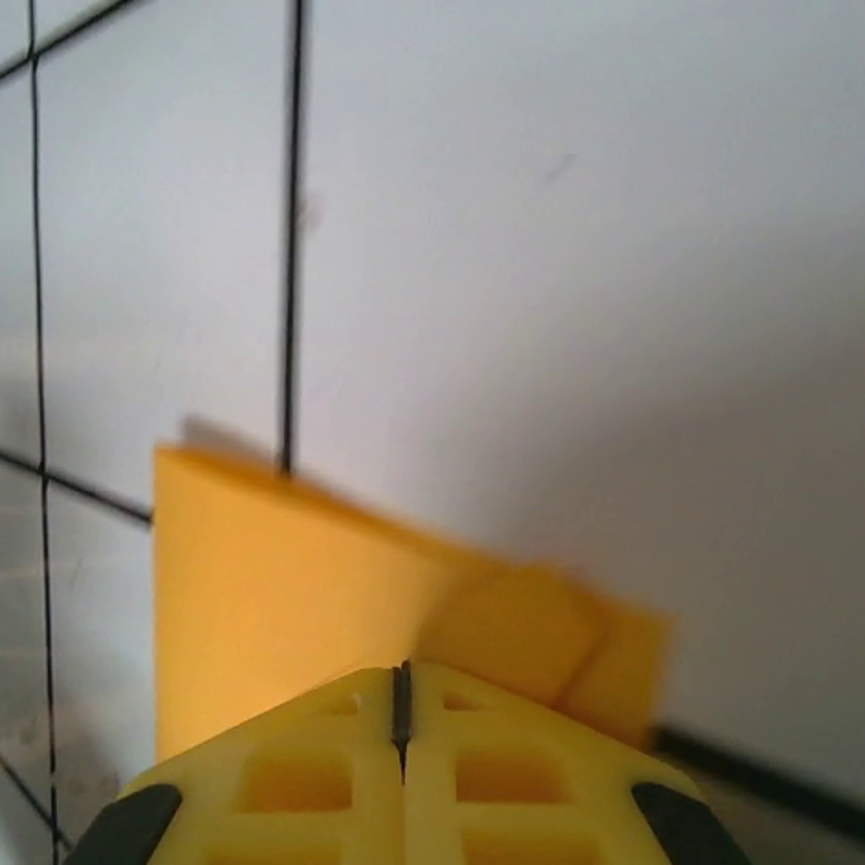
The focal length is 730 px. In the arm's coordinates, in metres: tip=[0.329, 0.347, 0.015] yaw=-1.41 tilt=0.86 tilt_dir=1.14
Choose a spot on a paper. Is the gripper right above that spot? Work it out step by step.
Paper: pixel (288, 587)
Spot straight below the gripper: (426, 697)
Offset right in the picture ≈ -0.024 m
Offset up in the picture ≈ 0.012 m
Picture right, in the arm's axes = (cos(yaw), sin(yaw)) = (cos(-1.41), sin(-1.41)) = (0.160, -0.987)
Picture up, in the arm's axes = (-sin(yaw), cos(yaw)) = (0.987, 0.160)
Move = offset right × picture right + offset up × picture up = -0.024 × (0.160, -0.987) + 0.012 × (0.987, 0.160) = (0.008, 0.026) m
Goal = tip + move = (0.329, 0.347) + (0.008, 0.026) = (0.337, 0.373) m
Length of the move = √(0.008² + 0.026²) = 0.027 m
Lined up (within 0.02 m)? 0.027 ≥ 0.02, so no
